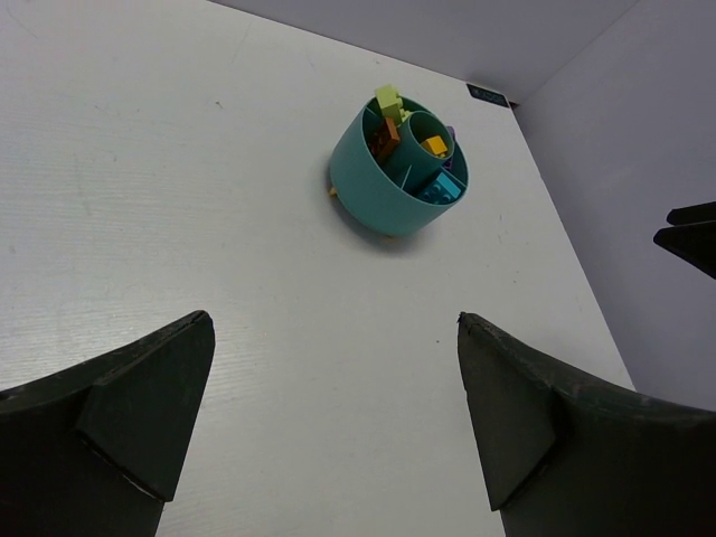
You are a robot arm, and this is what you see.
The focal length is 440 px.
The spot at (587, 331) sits 678 mm from the camera.
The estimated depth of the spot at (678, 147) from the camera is 675 mm.
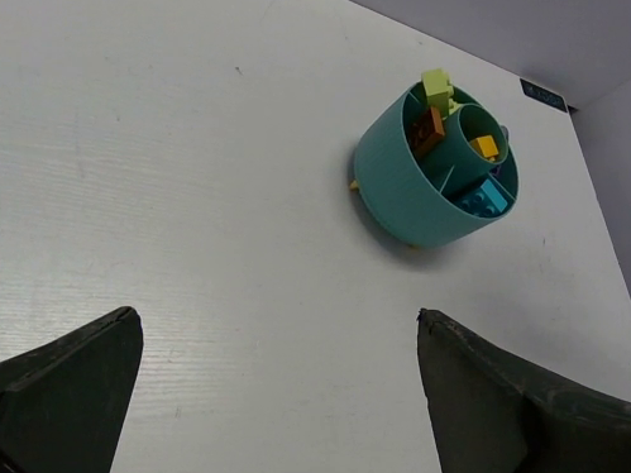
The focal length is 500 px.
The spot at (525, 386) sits 86 mm from the camera.
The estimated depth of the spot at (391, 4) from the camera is 659 mm.
